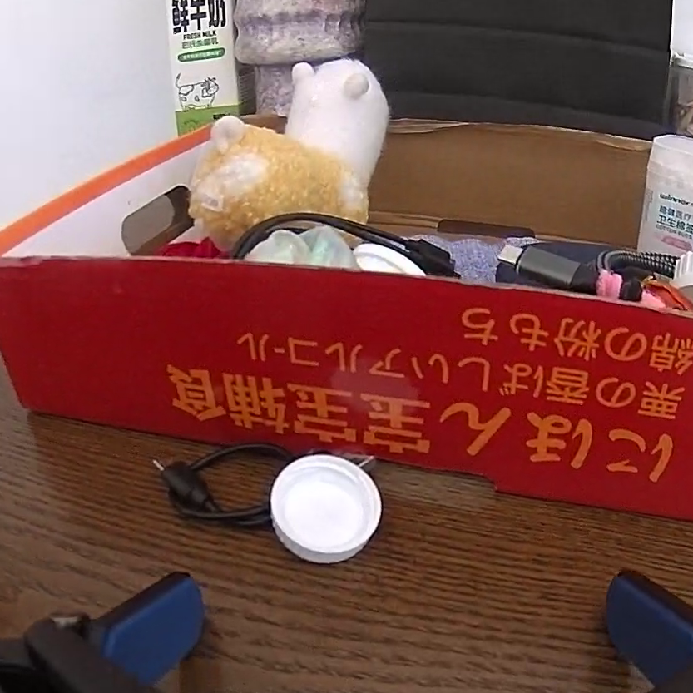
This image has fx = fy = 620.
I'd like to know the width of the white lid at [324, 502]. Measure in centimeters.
about 3.0 centimeters

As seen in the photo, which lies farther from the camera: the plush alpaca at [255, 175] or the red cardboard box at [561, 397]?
the plush alpaca

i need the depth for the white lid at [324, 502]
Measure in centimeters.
about 16.7 centimeters

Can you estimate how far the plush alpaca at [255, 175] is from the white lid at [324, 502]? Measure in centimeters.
about 14.6 centimeters

